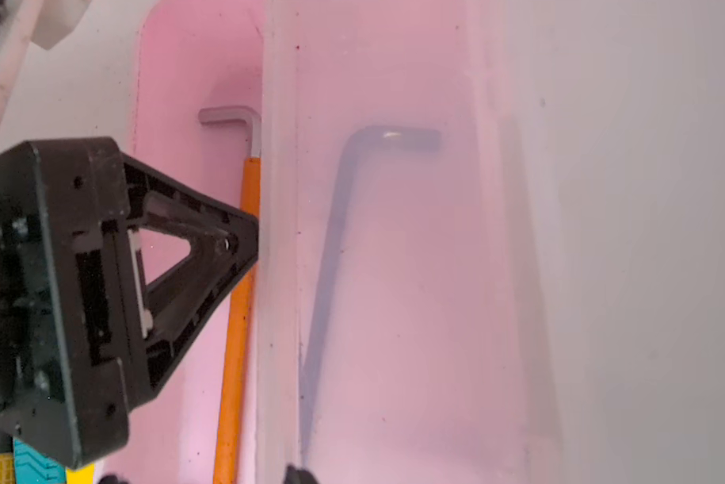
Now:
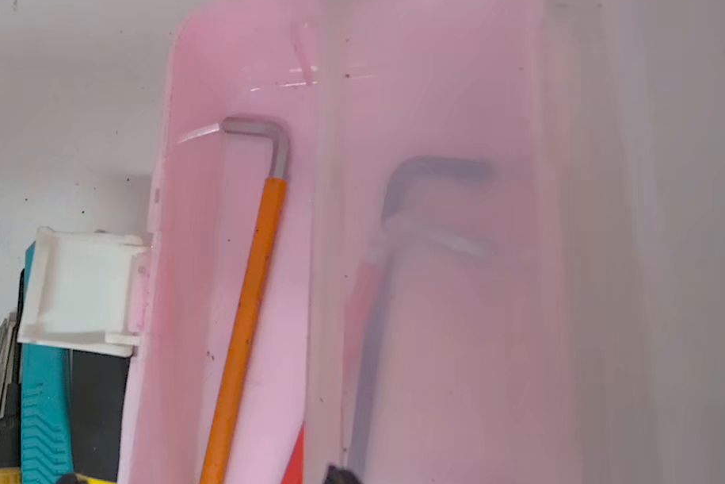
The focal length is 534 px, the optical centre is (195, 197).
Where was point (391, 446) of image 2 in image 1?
[364, 407]
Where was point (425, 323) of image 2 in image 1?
[393, 287]
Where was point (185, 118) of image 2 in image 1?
[156, 105]
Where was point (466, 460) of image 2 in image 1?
[436, 415]
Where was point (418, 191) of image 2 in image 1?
[383, 161]
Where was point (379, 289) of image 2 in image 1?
[349, 257]
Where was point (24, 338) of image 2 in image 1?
hidden
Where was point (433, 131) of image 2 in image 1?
[394, 103]
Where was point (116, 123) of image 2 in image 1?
[96, 118]
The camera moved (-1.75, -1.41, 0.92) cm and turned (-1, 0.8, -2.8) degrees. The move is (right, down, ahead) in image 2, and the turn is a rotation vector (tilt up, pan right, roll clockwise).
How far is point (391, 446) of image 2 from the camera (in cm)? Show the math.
Match in image 1: (364, 407)
Lens distortion: small, but non-square pixels can throw off triangulation
Depth ≈ 23.6 cm
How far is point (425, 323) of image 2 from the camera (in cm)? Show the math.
Match in image 1: (393, 287)
Lens distortion: small, but non-square pixels can throw off triangulation
Depth ≈ 24.5 cm
